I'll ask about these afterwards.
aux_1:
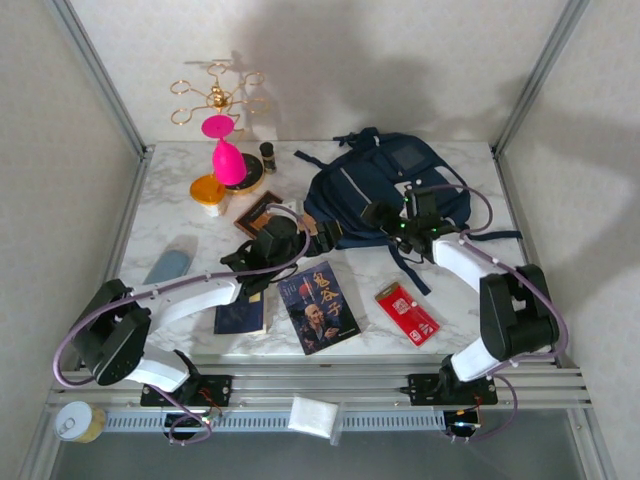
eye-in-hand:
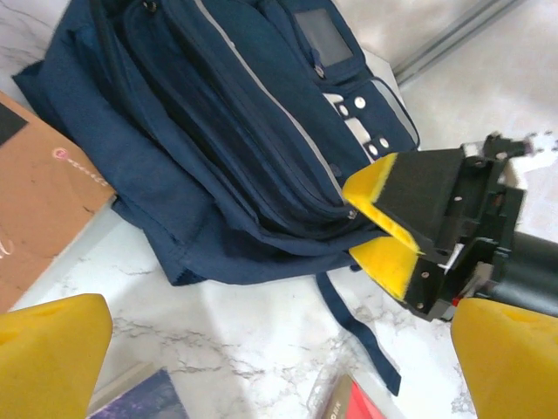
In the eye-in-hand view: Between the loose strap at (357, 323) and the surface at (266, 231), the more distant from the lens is the loose strap at (357, 323).
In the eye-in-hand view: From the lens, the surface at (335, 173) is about 33 cm away.
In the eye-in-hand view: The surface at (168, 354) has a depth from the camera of 23 cm.
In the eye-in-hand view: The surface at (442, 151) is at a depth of 19 cm.
